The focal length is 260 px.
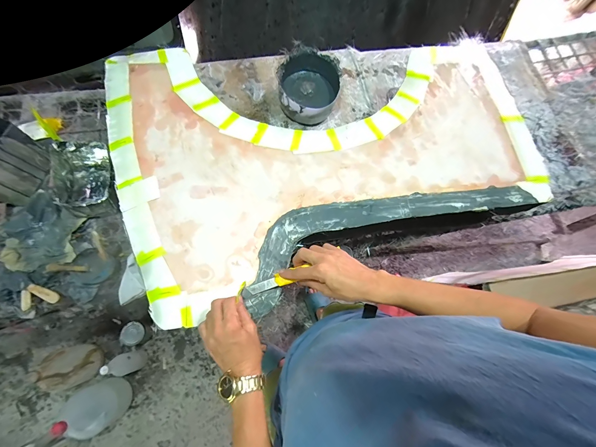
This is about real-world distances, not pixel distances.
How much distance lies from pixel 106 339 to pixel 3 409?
44.4 cm

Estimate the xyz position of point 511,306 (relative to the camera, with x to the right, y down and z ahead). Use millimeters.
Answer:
(283, 110, 351)

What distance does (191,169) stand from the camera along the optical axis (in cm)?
53.3

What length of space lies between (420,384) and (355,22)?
153.3cm

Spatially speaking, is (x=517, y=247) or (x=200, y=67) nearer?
(x=200, y=67)

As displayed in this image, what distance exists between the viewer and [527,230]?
1522 mm

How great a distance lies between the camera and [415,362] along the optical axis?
0.865 ft

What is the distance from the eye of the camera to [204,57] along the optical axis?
1.265 metres

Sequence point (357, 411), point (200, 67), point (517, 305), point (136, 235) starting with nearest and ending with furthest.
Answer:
1. point (357, 411)
2. point (517, 305)
3. point (136, 235)
4. point (200, 67)

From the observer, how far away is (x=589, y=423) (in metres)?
0.156

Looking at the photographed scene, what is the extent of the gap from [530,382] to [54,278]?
0.824 m

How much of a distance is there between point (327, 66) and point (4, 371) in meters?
1.807

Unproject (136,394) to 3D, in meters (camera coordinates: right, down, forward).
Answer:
(-0.710, 0.753, 1.164)

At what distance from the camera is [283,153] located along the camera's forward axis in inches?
21.96

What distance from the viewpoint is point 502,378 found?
0.660 feet

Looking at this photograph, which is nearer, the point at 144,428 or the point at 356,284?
the point at 356,284

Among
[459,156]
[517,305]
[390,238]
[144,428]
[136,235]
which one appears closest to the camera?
[517,305]

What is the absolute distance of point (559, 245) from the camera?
4.853 feet

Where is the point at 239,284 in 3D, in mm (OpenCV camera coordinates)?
(-105, 109, 475)

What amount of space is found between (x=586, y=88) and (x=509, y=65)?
282 millimetres

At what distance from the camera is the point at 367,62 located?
0.856 m

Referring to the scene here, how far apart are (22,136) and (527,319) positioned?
1.029 meters

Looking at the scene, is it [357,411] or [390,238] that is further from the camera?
[390,238]
